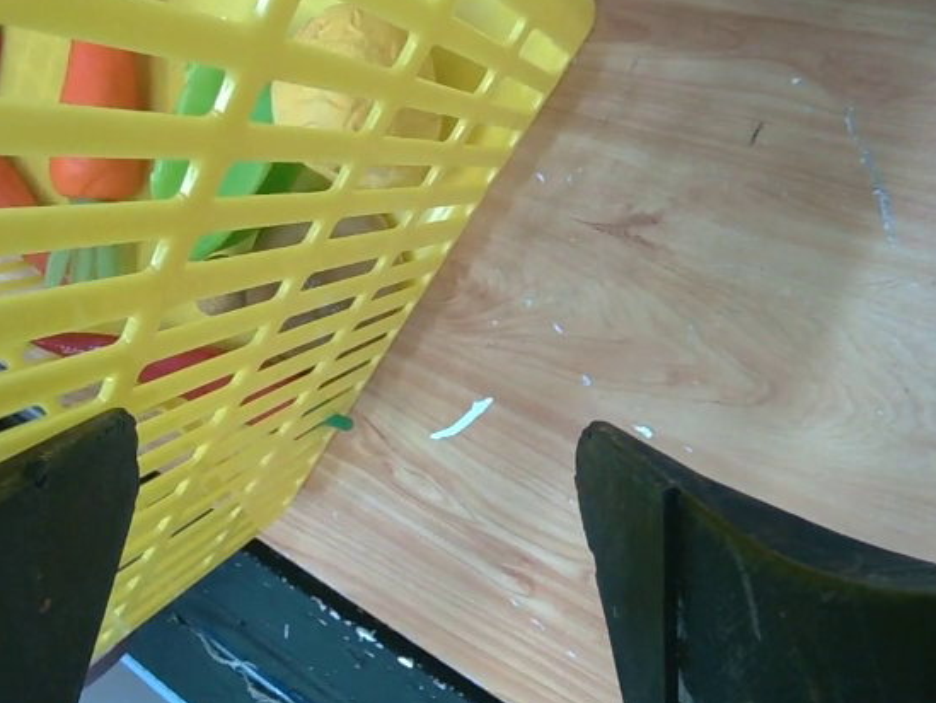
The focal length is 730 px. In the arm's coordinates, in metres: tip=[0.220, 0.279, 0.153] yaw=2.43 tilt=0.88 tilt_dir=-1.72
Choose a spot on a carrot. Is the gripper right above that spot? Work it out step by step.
Carrot: pixel (108, 87)
Spot straight below the gripper: (579, 335)
Gap right in the picture ≈ -0.214 m
Gap up in the picture ≈ 0.102 m
Picture right, in the arm's axes = (cos(yaw), sin(yaw)) = (cos(2.43), sin(2.43)) = (-0.757, 0.653)
Picture up, in the arm's axes = (-sin(yaw), cos(yaw)) = (-0.653, -0.757)
Move = gap right · picture right + gap up · picture up = -0.214 · (-0.757, 0.653) + 0.102 · (-0.653, -0.757) = (0.095, -0.217) m
New position = tip + move = (0.220, 0.279) + (0.095, -0.217) = (0.315, 0.062) m
Length of the move = √(0.095² + (-0.217)²) = 0.237 m
Lined up (within 0.02 m)? 0.237 ≥ 0.02, so no
